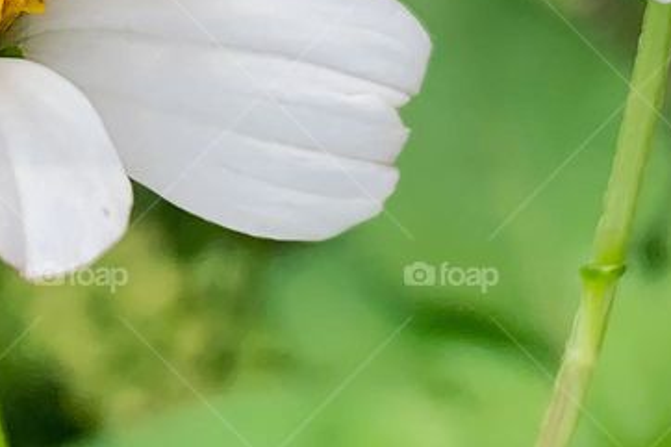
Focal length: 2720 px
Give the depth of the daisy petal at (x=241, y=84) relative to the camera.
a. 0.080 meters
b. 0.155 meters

a

